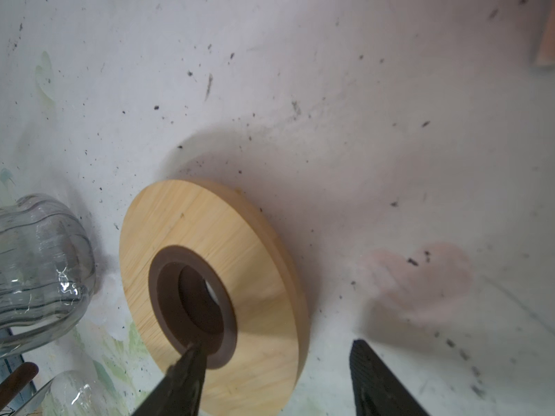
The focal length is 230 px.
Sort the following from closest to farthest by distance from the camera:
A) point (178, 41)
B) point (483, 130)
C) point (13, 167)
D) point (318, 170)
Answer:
point (483, 130), point (318, 170), point (178, 41), point (13, 167)

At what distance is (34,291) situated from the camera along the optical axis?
6.88 inches

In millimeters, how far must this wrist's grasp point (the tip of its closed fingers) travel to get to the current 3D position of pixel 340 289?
37

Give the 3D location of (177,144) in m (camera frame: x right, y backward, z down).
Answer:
(-0.058, -0.137, -0.034)

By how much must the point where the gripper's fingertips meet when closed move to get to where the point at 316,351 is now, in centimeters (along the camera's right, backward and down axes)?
(2.0, -2.1, 1.2)

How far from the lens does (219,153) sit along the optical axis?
123 mm

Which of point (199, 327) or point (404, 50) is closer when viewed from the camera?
point (404, 50)

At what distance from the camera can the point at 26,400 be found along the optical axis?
0.422 m

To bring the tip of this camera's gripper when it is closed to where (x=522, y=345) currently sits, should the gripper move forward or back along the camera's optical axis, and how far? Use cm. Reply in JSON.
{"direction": "back", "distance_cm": 1.8}

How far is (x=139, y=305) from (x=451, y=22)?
0.184 meters

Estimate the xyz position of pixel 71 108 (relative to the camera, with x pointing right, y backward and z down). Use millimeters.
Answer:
(-161, -187, -73)

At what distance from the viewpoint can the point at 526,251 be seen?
71mm

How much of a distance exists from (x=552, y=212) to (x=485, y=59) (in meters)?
0.045

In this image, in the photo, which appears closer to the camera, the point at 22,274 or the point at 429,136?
the point at 429,136

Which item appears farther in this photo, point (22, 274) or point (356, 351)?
point (22, 274)

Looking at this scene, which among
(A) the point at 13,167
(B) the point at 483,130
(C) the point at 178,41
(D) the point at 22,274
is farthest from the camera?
(A) the point at 13,167

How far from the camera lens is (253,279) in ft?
0.295

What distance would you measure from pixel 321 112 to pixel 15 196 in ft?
1.305

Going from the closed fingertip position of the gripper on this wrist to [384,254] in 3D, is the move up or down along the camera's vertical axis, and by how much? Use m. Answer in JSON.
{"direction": "up", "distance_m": 0.038}

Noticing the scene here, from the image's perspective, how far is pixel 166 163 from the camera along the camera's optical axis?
0.144m

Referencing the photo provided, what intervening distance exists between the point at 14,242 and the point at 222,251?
0.189 meters

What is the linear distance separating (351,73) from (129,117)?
0.139 meters

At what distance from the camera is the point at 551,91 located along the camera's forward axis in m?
0.064

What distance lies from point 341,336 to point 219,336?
61mm

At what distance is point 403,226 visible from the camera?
86 mm

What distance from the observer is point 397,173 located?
8.4 cm

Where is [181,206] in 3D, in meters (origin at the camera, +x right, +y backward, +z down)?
(-0.042, -0.104, 0.000)
